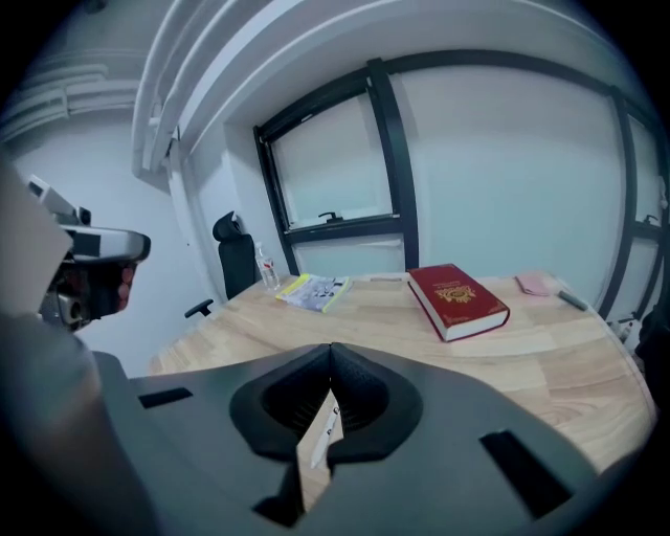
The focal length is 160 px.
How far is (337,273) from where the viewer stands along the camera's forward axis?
1196mm

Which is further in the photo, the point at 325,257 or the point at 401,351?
the point at 325,257

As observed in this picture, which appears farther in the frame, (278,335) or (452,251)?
(452,251)

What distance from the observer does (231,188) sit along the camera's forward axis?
2.925 feet

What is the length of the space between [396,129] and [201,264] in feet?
5.631

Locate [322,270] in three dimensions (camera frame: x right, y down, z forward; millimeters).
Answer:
(-78, 48, 1253)

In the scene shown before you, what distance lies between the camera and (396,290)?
1.671ft

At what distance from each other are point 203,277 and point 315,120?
5.073 ft

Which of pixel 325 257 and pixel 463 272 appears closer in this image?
pixel 463 272

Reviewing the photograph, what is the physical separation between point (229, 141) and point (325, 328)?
126.1cm

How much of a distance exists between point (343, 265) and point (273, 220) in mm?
640

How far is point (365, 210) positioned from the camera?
92.4 centimetres

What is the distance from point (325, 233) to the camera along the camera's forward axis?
105.8 centimetres

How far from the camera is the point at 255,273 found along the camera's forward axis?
93.2 centimetres

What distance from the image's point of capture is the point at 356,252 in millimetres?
1056

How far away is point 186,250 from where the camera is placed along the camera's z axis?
1120 mm

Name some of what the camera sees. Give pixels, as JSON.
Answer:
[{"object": "white pen", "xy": [332, 419]}]

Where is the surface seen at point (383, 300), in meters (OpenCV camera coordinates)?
(0.159, 0.114, 0.473)
